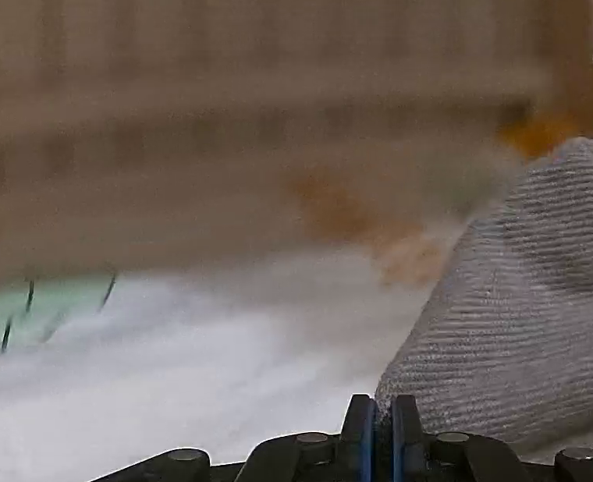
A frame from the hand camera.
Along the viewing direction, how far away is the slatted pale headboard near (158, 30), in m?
0.914 metres.
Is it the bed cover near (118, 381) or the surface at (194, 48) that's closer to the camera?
The bed cover near (118, 381).
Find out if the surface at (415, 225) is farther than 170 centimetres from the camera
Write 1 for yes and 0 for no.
0
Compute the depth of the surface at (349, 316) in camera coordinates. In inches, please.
19.4 inches.
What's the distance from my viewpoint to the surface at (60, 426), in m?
0.368 metres.
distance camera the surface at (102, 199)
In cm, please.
88.7 centimetres.
